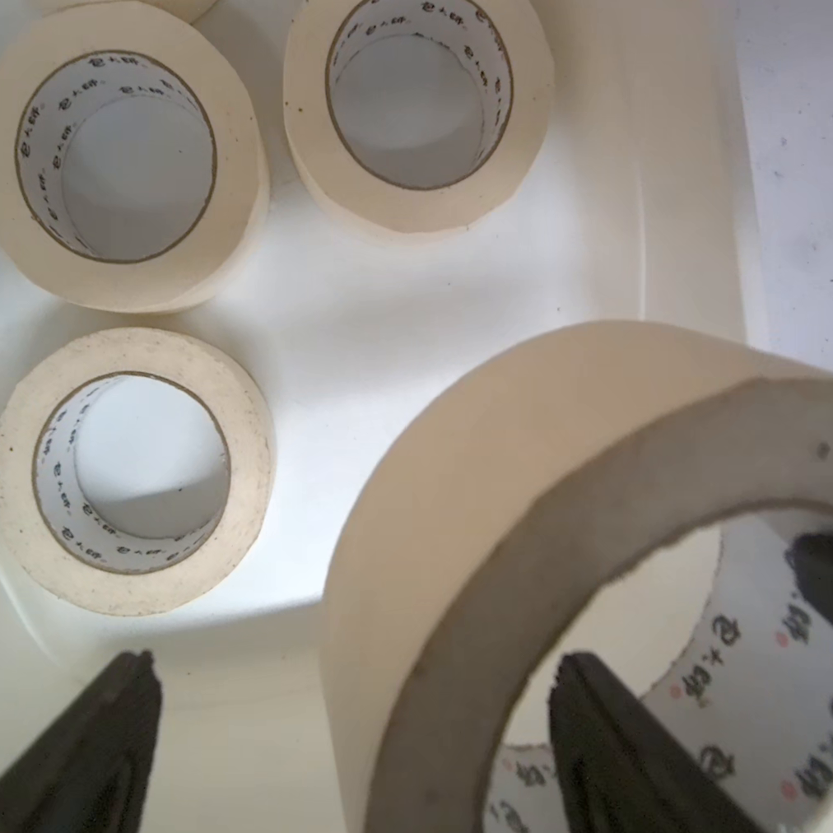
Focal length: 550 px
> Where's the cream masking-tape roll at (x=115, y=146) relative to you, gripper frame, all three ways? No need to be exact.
left 11 centimeters; up 6 centimeters; forward 21 centimeters
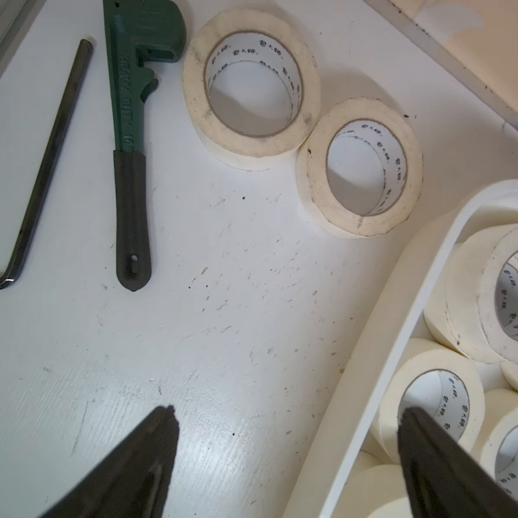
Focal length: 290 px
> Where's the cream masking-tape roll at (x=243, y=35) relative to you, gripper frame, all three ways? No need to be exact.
left 4 centimeters; up 13 centimeters; forward 22 centimeters
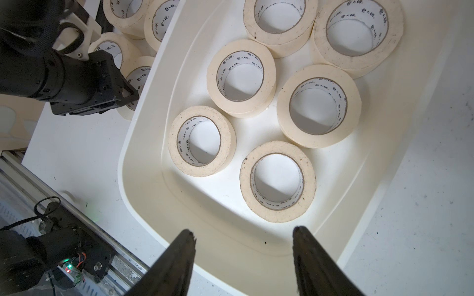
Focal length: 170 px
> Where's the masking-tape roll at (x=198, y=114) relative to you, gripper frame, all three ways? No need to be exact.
left 8 centimeters; up 1 centimeter; forward 21 centimeters
